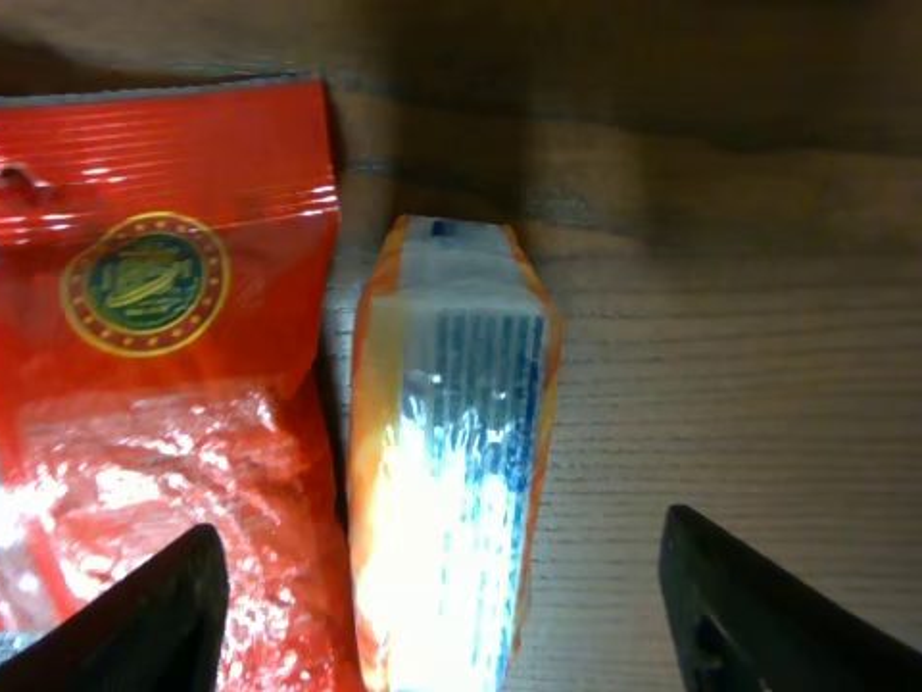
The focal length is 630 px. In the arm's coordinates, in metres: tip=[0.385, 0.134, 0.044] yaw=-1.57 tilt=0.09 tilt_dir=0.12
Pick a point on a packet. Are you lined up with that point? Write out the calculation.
Packet: pixel (458, 339)
Spot straight below the gripper: (427, 562)
Offset right in the image ≈ 0.004 m
Offset up in the image ≈ 0.037 m
Image right, in the arm's axes = (cos(yaw), sin(yaw)) = (cos(-1.57), sin(-1.57)) = (0.001, -1.000)
Image up, in the arm's axes = (-sin(yaw), cos(yaw)) = (1.000, 0.001)
Move = offset right × image right + offset up × image up = 0.004 × (0.001, -1.000) + 0.037 × (1.000, 0.001) = (0.037, -0.004) m
New position = tip + move = (0.385, 0.134) + (0.037, -0.004) = (0.422, 0.130) m
Length of the move = √(0.037² + (-0.004)²) = 0.037 m
Lined up (within 0.02 m)? 0.037 ≥ 0.02, so no
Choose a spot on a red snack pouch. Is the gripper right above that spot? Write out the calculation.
Red snack pouch: pixel (70, 337)
Spot straight below the gripper: (427, 562)
Offset right in the image ≈ -0.064 m
Offset up in the image ≈ 0.028 m
Image right, in the arm's axes = (cos(yaw), sin(yaw)) = (cos(-1.57), sin(-1.57)) = (0.001, -1.000)
Image up, in the arm's axes = (-sin(yaw), cos(yaw)) = (1.000, 0.001)
Move = offset right × image right + offset up × image up = -0.064 × (0.001, -1.000) + 0.028 × (1.000, 0.001) = (0.028, 0.064) m
New position = tip + move = (0.385, 0.134) + (0.028, 0.064) = (0.413, 0.198) m
Length of the move = √(0.028² + 0.064²) = 0.070 m
Lined up (within 0.02 m)? 0.070 ≥ 0.02, so no
